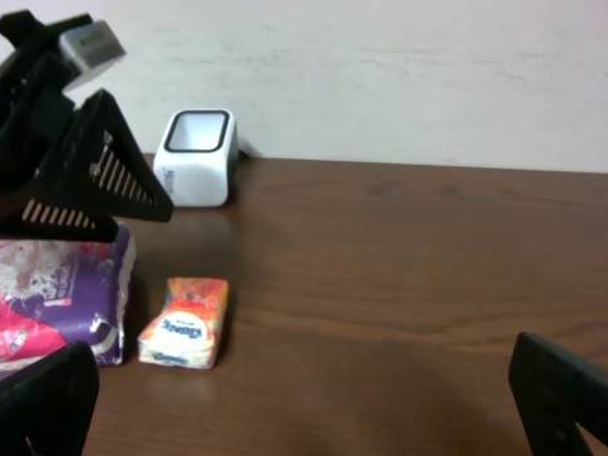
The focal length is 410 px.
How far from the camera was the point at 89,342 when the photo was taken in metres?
0.266

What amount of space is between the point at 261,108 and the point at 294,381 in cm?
40.1

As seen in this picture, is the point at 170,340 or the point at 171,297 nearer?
the point at 170,340

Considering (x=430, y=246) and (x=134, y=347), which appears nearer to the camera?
(x=134, y=347)

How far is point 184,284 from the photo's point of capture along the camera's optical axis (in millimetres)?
322

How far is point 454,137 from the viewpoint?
563mm

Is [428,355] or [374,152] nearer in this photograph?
[428,355]

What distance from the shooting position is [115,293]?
0.976ft

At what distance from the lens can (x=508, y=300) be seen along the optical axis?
352mm

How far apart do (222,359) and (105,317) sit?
87 mm

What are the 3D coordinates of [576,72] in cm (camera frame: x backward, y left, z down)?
(-50.4, -33.4, -19.0)

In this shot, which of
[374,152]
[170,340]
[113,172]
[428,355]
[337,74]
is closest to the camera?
[113,172]

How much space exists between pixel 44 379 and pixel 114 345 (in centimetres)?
22.8

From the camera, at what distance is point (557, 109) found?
52.8cm

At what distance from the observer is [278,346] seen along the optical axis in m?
0.312

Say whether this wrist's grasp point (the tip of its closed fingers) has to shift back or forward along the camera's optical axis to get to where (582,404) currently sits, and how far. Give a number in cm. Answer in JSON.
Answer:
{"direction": "back", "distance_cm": 2.1}

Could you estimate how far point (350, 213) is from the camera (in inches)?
18.80

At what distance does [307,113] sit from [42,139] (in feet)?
1.389

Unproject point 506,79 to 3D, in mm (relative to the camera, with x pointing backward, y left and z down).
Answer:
(-516, -253, -187)

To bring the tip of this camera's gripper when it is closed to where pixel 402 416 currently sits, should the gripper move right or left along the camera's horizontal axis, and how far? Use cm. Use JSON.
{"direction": "right", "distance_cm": 6.5}

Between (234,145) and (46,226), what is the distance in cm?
30.5

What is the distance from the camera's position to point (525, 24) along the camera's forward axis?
1.583 feet

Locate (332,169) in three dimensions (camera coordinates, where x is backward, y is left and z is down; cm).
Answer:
(-58.0, -4.0, -8.3)

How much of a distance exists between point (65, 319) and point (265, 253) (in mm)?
193

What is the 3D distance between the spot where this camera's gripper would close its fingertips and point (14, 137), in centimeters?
16.0

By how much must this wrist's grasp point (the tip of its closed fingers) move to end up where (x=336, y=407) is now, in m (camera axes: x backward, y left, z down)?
(-0.174, -0.023, 0.083)

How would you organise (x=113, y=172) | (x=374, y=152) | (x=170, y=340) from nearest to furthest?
(x=113, y=172) → (x=170, y=340) → (x=374, y=152)
